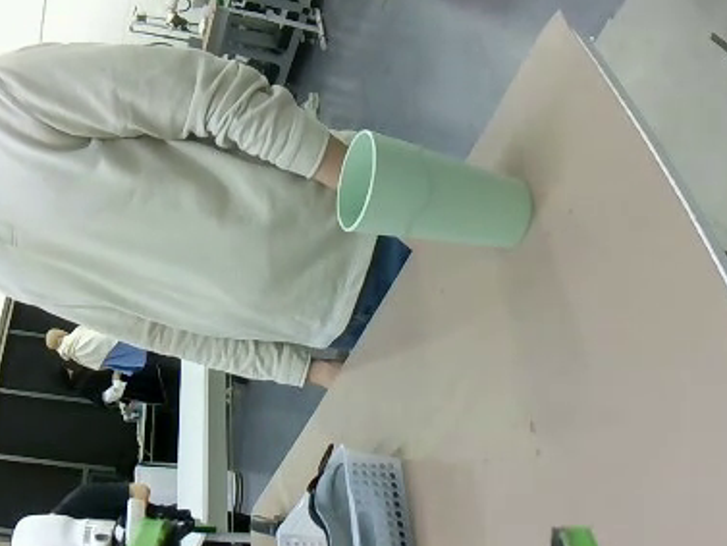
1. the surface at [587, 68] or the surface at [305, 238] nearer to camera
surface at [587, 68]
2. The surface at [274, 118] is how far from the camera in cm? No need to be exact.
85
3. What depth would a depth sensor at the camera report for the surface at [677, 516] in cm? No need to be exact.
40
4. Can you tell me whether the surface at [338, 409] or the surface at [108, 109] is closer to the camera?
surface at [108, 109]
5. Depth reading at the surface at [149, 415] in cm? No need to be exact.
637
6. Measure the straight-line distance from the surface at [677, 516] to the surface at [305, 238]. (in cm) No need to be exact.
66
7. what's the real distance the surface at [149, 415] to the surface at [338, 409]
(in cm) No need to be exact.
585
8. how far apart the surface at [108, 109] and the surface at [274, 118]
(in cm) No need to be exact.
21
